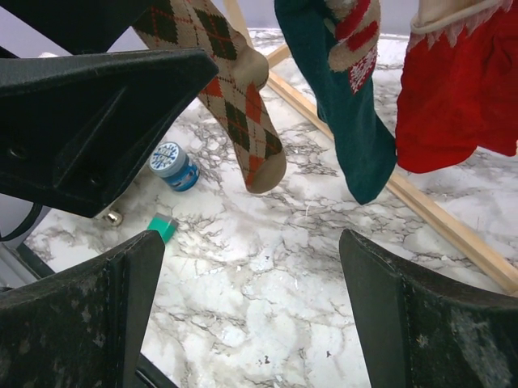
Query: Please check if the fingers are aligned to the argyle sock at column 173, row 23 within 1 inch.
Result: No
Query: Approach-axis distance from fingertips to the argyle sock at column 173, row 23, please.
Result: About 172 millimetres, forward only.
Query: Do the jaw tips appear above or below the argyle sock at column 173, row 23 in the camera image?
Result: The jaw tips appear below the argyle sock at column 173, row 23 in the camera image.
